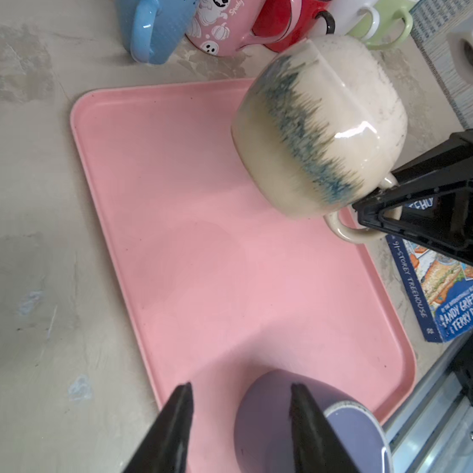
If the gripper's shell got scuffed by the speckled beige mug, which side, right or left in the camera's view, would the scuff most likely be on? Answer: right
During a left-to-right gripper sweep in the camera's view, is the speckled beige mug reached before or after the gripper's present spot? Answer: after
